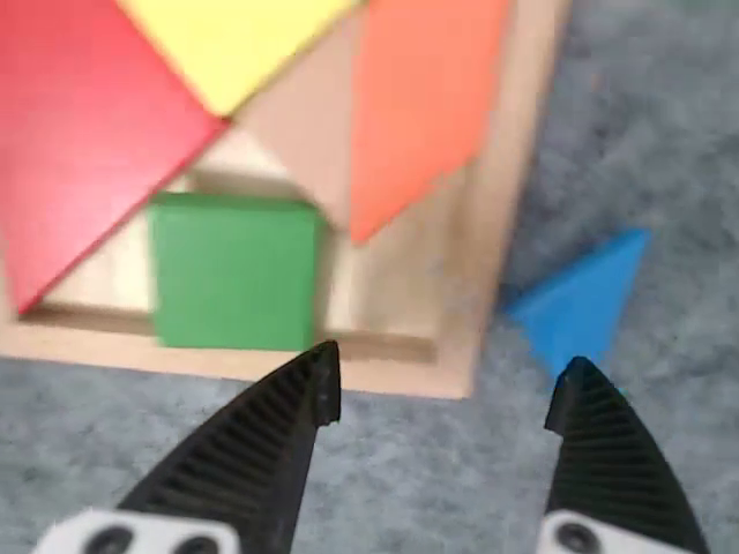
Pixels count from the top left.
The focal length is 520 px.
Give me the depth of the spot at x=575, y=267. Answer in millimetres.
125 mm
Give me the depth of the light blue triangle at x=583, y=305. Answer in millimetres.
126 mm
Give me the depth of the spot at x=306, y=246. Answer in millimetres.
118 mm
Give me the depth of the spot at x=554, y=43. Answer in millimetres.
109 mm
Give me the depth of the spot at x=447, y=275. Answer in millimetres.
127 mm
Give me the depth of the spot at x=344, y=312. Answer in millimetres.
134 mm
